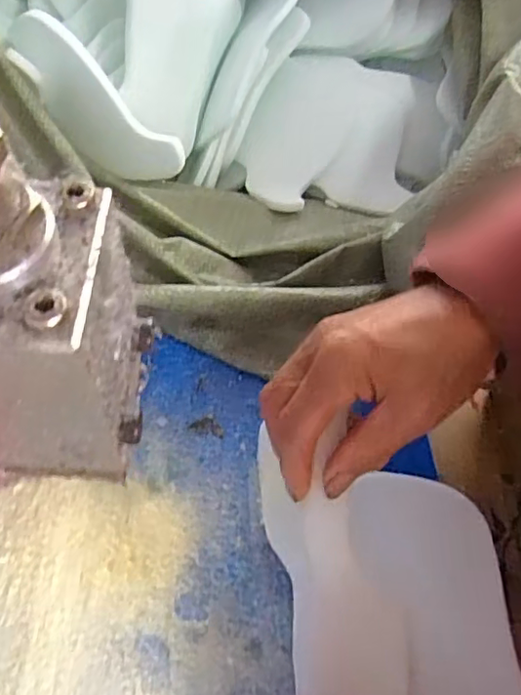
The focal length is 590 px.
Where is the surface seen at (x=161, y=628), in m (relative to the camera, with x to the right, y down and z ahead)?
(-0.059, 0.154, 0.361)

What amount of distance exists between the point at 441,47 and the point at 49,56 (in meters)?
0.395

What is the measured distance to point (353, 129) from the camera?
0.556 meters

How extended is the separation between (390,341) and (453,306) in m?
0.040

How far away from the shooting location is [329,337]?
0.310m

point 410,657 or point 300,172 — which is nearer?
point 410,657

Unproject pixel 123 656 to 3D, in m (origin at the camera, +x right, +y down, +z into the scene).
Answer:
(-0.079, 0.165, 0.352)

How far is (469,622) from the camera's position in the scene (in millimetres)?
359

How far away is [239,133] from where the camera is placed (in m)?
0.565

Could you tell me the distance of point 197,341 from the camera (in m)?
0.439

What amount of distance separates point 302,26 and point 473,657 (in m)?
0.524

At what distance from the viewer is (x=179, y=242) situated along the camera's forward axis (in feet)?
1.410

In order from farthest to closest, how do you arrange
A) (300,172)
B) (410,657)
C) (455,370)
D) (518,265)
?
(300,172), (518,265), (410,657), (455,370)

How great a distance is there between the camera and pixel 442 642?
0.354 meters

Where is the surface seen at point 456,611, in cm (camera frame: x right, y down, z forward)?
(10.4, 13.8, 36.2)

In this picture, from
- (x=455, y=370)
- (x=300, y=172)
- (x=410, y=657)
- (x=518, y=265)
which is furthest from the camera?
(x=300, y=172)

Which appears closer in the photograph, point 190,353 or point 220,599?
point 220,599

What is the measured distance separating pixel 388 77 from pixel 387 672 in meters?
0.499

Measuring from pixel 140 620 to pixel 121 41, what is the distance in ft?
1.517

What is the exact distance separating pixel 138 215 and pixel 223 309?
10.5 cm

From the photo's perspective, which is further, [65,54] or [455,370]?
[65,54]

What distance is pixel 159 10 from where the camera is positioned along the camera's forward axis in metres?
0.512

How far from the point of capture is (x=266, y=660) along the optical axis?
0.360m
